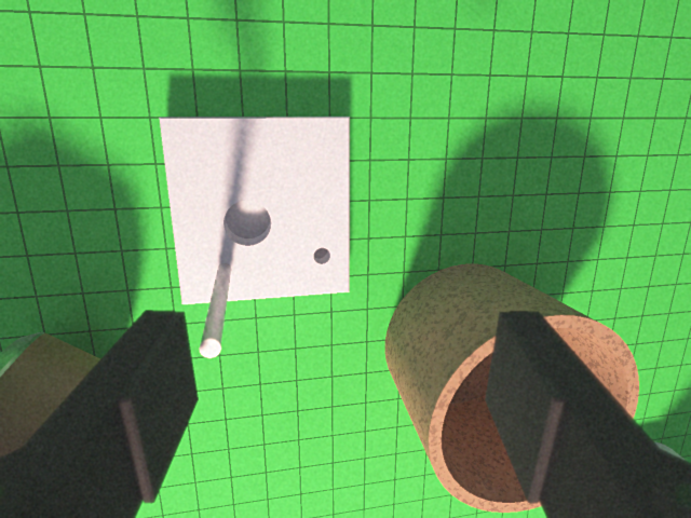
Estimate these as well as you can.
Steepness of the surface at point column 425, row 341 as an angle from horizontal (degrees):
88 deg
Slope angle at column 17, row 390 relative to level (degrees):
71 deg
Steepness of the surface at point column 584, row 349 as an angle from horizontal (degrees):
88 deg
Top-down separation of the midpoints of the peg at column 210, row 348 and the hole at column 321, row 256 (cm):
4 centimetres
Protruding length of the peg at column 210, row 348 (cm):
6 centimetres
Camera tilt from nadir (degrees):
21 deg
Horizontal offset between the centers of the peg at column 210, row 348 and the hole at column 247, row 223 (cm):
2 centimetres
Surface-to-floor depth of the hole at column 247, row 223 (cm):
1 centimetre
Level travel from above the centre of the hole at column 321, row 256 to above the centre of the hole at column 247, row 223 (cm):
3 centimetres
